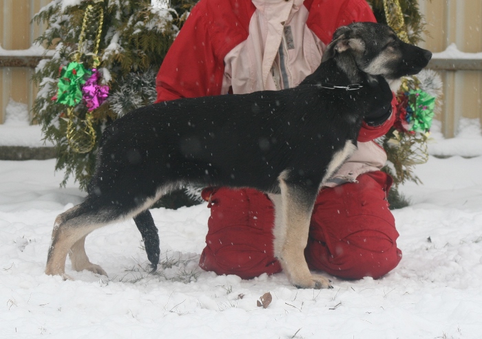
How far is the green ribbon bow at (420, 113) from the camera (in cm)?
473.8
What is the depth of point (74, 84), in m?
4.488
